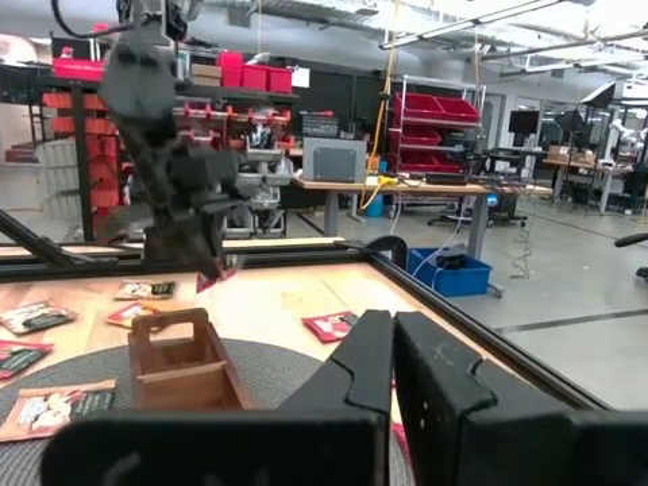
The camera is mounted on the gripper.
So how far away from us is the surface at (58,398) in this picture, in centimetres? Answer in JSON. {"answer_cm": 39.8}
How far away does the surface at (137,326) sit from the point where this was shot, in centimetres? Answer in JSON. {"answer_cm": 41.8}
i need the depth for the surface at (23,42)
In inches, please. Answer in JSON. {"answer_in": 180.8}
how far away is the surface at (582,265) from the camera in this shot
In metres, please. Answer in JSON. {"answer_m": 3.472}
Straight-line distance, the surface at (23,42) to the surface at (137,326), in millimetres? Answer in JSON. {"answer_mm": 5491}
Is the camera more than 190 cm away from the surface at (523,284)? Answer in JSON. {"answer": true}
